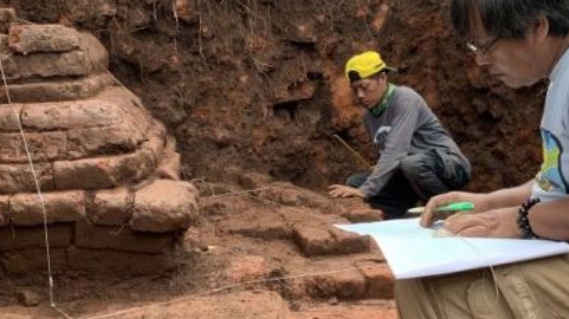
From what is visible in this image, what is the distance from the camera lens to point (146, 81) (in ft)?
15.9

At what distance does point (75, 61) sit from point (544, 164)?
209 cm

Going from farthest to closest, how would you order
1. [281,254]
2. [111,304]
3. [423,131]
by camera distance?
[423,131]
[281,254]
[111,304]

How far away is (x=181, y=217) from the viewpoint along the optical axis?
3.14 meters

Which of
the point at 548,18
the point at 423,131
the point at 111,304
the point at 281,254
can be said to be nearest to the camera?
the point at 548,18

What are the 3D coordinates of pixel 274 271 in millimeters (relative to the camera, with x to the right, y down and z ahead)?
(-46, 489, 3439)

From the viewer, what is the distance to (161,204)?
3.12 m

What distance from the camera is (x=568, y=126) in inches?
80.8

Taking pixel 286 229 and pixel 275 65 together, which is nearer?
pixel 286 229

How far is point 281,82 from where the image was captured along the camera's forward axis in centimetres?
543

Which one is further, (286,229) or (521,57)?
(286,229)

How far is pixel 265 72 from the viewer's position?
536cm

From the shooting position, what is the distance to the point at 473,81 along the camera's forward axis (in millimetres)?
5960

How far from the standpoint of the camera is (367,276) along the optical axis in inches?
133

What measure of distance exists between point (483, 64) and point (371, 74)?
2.86 meters

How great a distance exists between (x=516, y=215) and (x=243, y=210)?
244cm

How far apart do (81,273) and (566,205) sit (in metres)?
2.00

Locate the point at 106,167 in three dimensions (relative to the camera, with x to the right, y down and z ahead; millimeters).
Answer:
(-721, 31, 3165)

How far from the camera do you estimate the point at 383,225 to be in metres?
2.59

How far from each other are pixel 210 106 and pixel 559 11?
3.29 meters

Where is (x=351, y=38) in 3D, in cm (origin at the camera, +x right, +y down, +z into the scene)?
(48, -87, 570)

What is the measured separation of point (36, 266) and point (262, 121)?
242 centimetres

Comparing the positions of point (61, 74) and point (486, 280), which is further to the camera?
point (61, 74)
